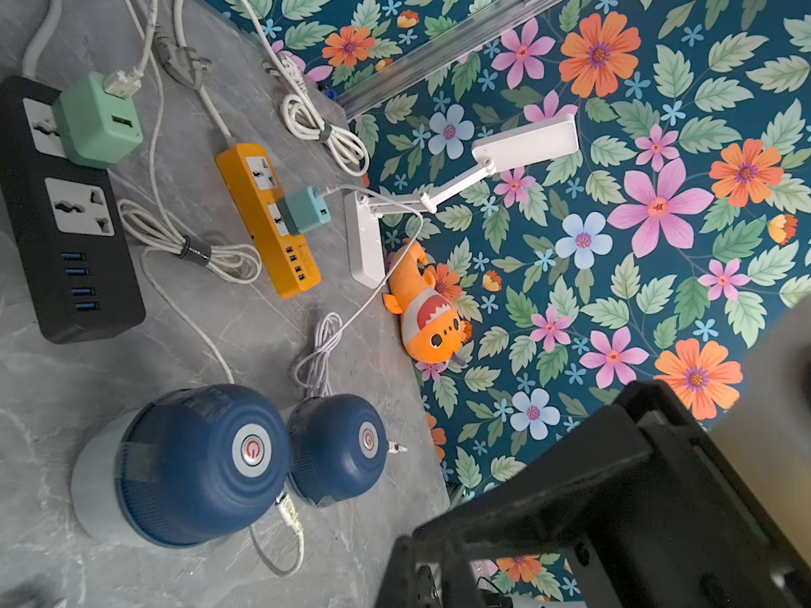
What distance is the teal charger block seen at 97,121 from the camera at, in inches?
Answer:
About 10.2 inches.
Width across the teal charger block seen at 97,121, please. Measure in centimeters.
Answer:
About 5.1 centimeters.
